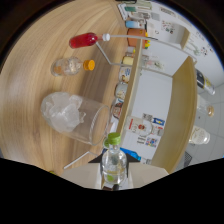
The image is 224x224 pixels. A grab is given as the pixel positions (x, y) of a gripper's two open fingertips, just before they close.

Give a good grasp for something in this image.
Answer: [[77, 75], [78, 54]]

